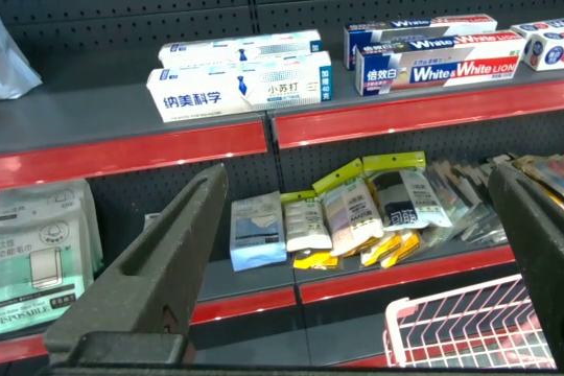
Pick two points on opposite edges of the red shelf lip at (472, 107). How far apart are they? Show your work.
True size: about 3.9 cm
Edges: (470, 92), (474, 121)
Apparent size = sqrt((474 - 470)^2 + (121 - 92)^2) = 29 px
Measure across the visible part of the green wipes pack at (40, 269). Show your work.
True size: about 23.3 cm
Edges: (34, 207), (46, 320)
Apparent size = sqrt((46 - 34)^2 + (320 - 207)^2) = 114 px
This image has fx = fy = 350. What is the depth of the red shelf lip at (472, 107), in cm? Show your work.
Depth = focal length * true size / apparent size = 350 * 3.9 / 29 = 47.1 cm
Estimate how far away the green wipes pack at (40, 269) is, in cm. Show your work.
Depth = focal length * true size / apparent size = 350 * 23.3 / 114 = 71.5 cm
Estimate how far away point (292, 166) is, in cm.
84.2
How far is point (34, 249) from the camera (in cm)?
69.5
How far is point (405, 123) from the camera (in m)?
0.452
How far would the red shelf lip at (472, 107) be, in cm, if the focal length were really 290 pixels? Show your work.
Depth = focal length * true size / apparent size = 290 * 3.9 / 29 = 39.0 cm
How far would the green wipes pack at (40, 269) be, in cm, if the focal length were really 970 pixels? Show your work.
Depth = focal length * true size / apparent size = 970 * 23.3 / 114 = 198.3 cm
